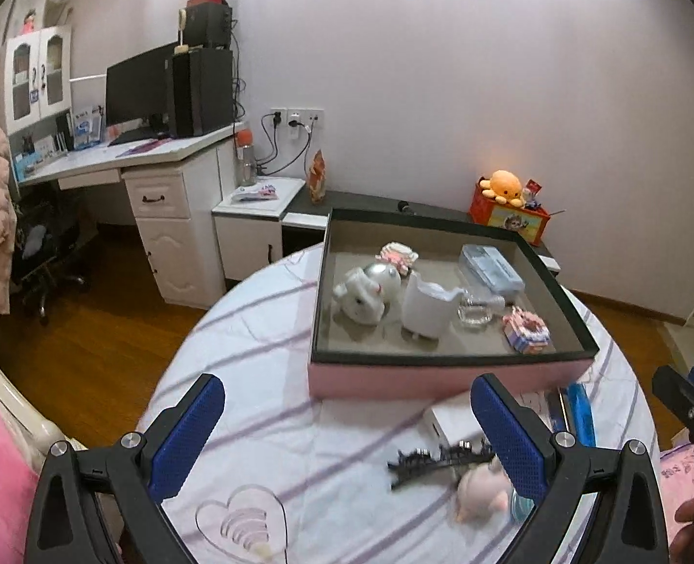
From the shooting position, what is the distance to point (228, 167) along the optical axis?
3.754 feet

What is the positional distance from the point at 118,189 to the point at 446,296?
85.62 inches

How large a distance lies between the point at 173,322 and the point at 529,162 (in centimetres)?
179.2

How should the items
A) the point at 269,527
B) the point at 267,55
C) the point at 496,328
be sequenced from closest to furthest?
the point at 269,527 < the point at 496,328 < the point at 267,55

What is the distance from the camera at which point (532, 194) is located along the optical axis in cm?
118.1

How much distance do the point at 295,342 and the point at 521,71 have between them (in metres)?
1.397

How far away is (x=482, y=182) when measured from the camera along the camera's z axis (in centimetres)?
112.6

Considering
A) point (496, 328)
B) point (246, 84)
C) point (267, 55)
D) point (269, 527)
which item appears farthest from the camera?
point (246, 84)

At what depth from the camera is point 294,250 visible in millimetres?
1198

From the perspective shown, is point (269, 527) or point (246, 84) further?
point (246, 84)

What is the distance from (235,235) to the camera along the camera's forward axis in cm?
114.9

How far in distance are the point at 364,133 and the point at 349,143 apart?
0.268ft

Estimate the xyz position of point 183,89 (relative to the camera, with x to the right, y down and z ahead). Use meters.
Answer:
(-0.608, -0.726, 0.826)

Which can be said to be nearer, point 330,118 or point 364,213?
point 364,213

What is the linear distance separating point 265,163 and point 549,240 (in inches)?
59.75

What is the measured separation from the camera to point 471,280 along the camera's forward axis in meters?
0.358

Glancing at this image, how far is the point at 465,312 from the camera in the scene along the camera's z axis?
0.309 m

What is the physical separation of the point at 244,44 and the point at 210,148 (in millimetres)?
547

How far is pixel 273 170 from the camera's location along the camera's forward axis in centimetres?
133.8

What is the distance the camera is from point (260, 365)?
25.0 centimetres

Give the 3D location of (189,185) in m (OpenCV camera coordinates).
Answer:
(-0.546, -0.338, 0.901)

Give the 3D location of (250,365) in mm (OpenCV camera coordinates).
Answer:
(-85, 73, 248)

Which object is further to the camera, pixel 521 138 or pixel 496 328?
pixel 521 138
